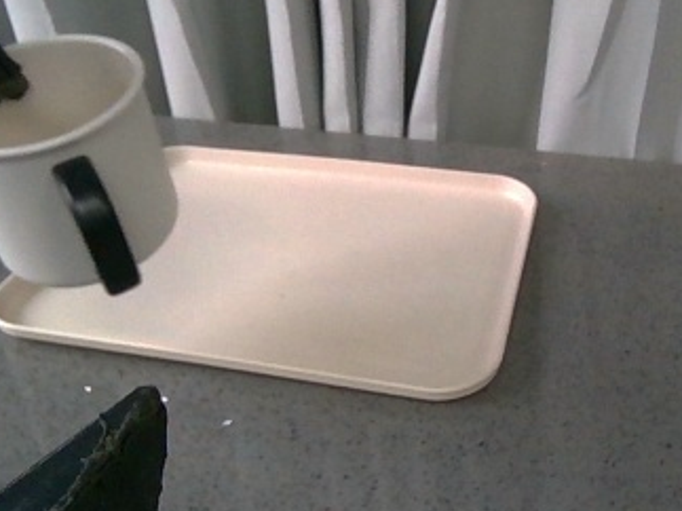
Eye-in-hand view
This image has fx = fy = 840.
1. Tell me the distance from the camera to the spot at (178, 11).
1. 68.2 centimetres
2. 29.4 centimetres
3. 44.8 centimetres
1
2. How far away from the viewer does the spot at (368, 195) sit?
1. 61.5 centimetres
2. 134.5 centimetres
1
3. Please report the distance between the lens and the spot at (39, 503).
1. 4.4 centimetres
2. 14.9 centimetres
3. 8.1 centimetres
3
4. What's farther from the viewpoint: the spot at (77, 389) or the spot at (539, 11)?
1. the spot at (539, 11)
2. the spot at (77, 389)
1
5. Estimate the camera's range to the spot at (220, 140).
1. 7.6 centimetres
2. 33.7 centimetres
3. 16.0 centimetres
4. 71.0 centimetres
4
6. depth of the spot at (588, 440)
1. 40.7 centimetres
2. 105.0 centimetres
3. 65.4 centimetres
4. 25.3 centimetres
1
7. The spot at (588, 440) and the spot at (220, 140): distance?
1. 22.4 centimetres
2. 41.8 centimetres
2
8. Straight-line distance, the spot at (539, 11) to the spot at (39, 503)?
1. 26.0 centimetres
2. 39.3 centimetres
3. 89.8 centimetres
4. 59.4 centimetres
4
